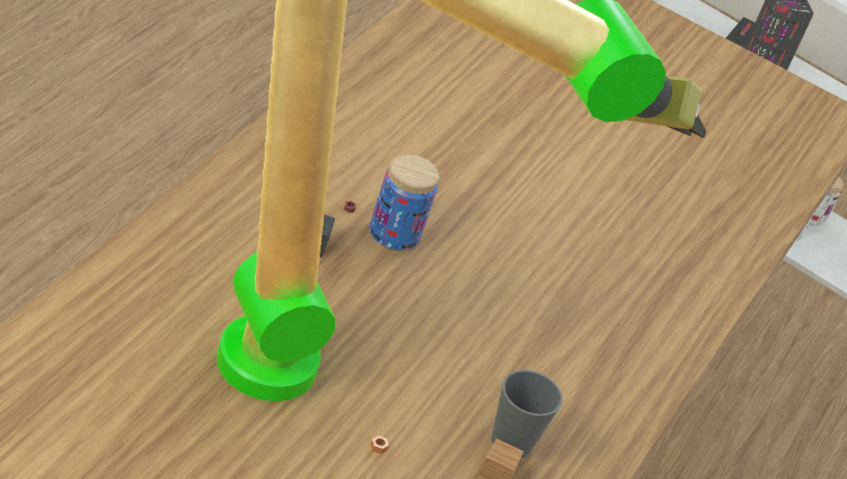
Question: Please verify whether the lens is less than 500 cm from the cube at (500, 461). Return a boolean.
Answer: true

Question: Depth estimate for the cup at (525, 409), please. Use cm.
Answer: 246 cm.

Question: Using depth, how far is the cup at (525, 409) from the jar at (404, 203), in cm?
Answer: Around 36 cm, point to point.

